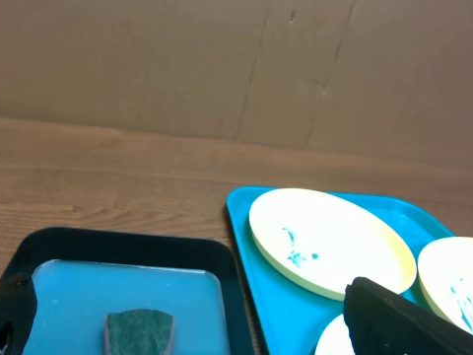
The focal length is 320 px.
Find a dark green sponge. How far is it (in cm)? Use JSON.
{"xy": [138, 328], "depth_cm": 23.2}
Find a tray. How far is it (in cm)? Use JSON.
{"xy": [296, 312], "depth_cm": 29.5}
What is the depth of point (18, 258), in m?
0.255
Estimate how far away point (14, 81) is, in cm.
56.1
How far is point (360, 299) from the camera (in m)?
0.089
